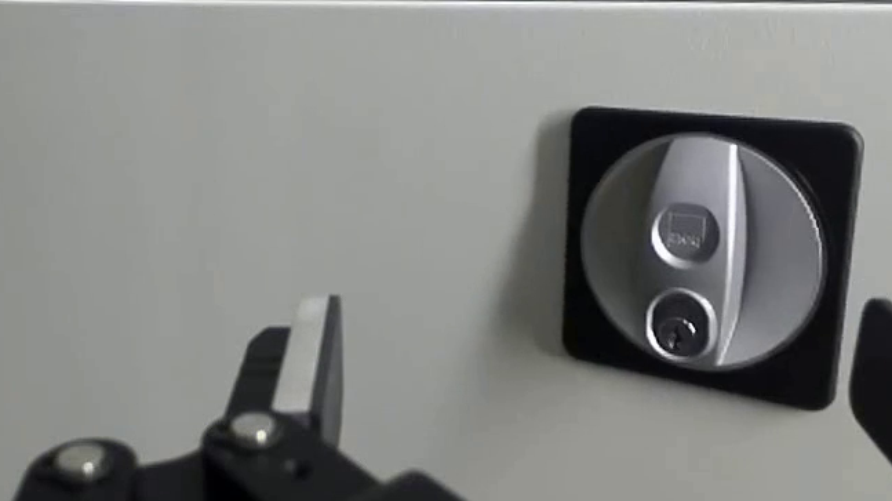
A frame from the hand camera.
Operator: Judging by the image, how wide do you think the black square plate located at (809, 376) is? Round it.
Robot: Just about 0.09m.
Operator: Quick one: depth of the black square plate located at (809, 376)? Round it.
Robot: Roughly 0.29m.
